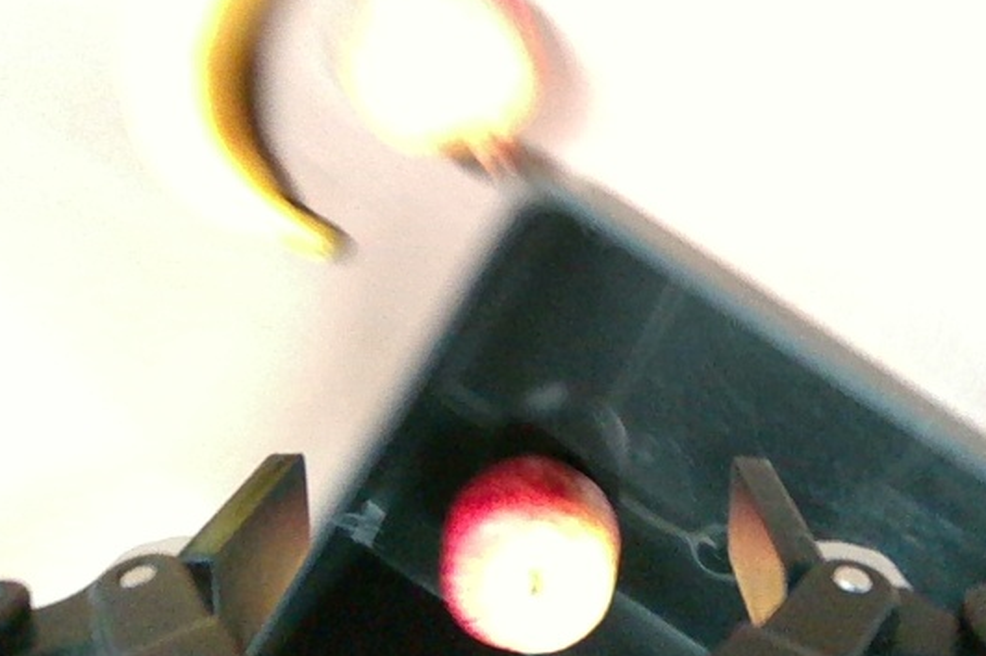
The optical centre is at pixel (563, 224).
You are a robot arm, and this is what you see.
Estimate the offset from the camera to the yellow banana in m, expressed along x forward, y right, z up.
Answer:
(0.322, -0.143, 0.078)
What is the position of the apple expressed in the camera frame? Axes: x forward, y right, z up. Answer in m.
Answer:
(0.287, -0.013, -0.130)
